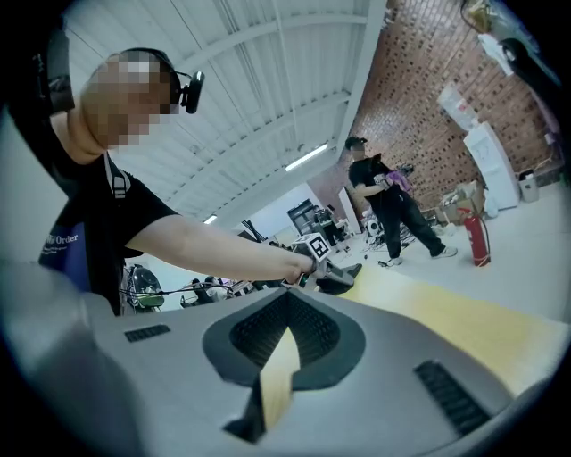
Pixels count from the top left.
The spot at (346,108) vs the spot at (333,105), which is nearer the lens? The spot at (333,105).
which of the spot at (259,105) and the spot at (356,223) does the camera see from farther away The spot at (356,223).
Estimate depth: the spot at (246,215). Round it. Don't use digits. Four hundred forty-two centimetres.
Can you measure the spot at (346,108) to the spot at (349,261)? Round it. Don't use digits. Three hundred fifty-two centimetres.
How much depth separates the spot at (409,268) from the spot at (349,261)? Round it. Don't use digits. One hundred fifty-three centimetres.
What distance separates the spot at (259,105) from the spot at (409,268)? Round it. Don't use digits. Three hundred three centimetres.
